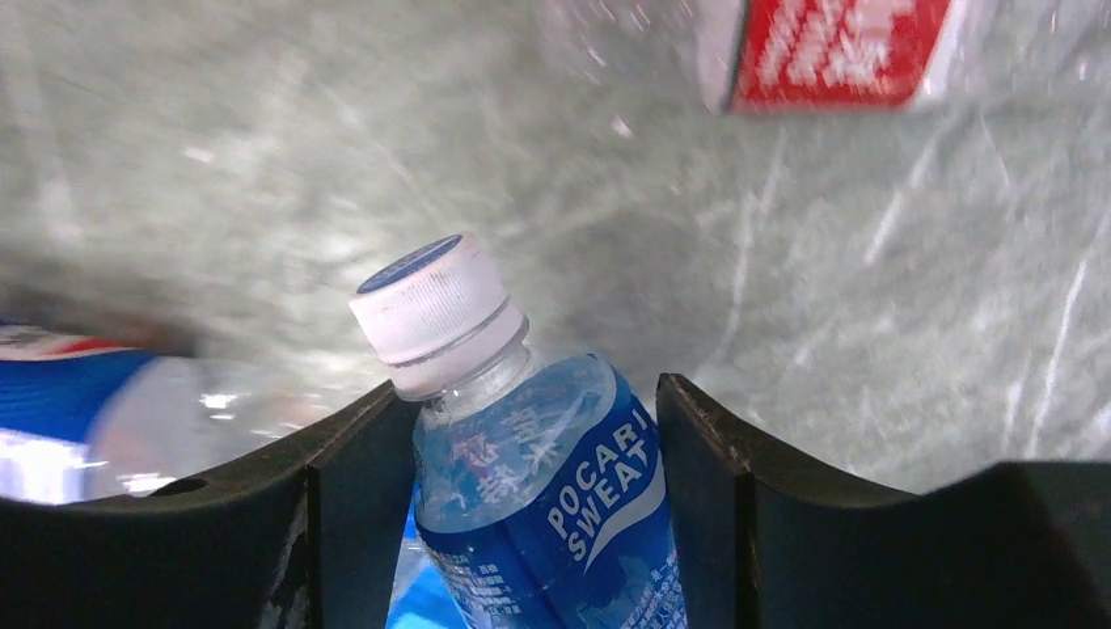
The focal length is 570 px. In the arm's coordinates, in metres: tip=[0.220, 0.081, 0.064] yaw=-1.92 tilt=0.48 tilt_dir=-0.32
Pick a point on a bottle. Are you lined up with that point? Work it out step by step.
Bottle: pixel (541, 494)
Spot straight below the gripper: (543, 383)
Gap right in the image ≈ 0.002 m
Gap up in the image ≈ -0.002 m
Image right, in the arm's axes = (cos(yaw), sin(yaw)) = (cos(-1.92), sin(-1.92)) = (-0.342, -0.940)
Image up, in the arm's axes = (-sin(yaw), cos(yaw)) = (0.940, -0.342)
Move = gap right × image right + gap up × image up = 0.002 × (-0.342, -0.940) + (-0.002) × (0.940, -0.342) = (-0.003, -0.001) m
Target = tip + move = (0.220, 0.081) + (-0.003, -0.001) = (0.217, 0.080) m
Length of the move = √((-0.003)² + (-0.001)²) = 0.003 m
Lined up (within 0.02 m)? 0.003 < 0.02, so yes
